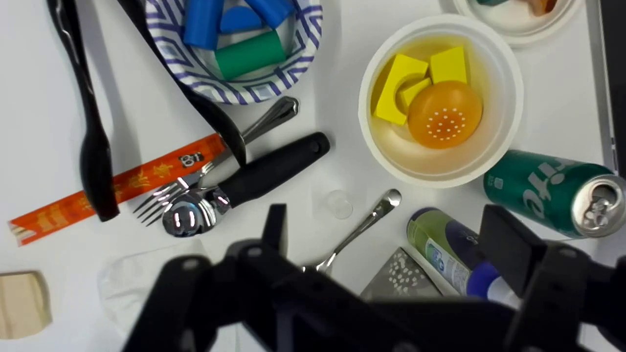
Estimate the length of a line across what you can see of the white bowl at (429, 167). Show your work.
Actual span ≈ 15.4 cm
Edge pixels: (363, 78), (519, 124)
Span in pixels = √((519 − 363)² + (124 − 78)²) = 163 px
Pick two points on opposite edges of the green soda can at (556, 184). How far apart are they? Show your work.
Actual span ≈ 6.2 cm
Edge pixels: (549, 227), (562, 158)
Span in pixels = √((562 − 549)² + (227 − 158)²) = 70 px
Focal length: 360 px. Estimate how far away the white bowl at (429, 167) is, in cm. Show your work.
Depth = focal length × actual span / span in pixels = 360 × 15.4 / 163 = 34.0 cm
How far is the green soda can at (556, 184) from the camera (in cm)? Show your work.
Depth = focal length × actual span / span in pixels = 360 × 6.2 / 70 = 31.9 cm
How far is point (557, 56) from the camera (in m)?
0.39
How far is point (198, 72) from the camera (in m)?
0.33
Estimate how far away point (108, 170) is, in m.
0.34
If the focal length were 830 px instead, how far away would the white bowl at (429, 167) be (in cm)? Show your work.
Depth = focal length × actual span / span in pixels = 830 × 15.4 / 163 = 78.4 cm
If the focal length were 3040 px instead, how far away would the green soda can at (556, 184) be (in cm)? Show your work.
Depth = focal length × actual span / span in pixels = 3040 × 6.2 / 70 = 269.3 cm
